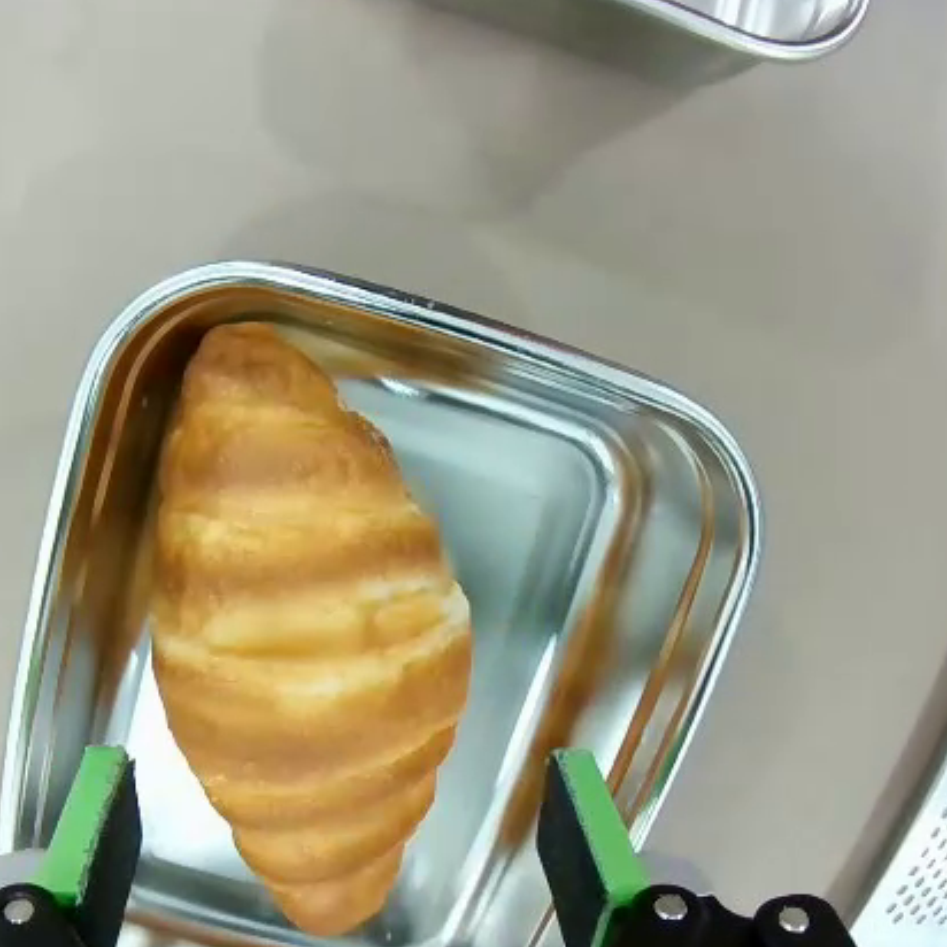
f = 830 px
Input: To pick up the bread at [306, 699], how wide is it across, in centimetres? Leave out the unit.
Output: 6.7
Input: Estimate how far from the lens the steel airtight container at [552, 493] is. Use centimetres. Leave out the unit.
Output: 19.3
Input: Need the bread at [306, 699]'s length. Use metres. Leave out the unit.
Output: 0.108
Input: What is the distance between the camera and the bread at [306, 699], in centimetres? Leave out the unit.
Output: 16.1
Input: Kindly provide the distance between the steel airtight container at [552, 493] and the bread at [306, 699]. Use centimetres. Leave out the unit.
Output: 7.7
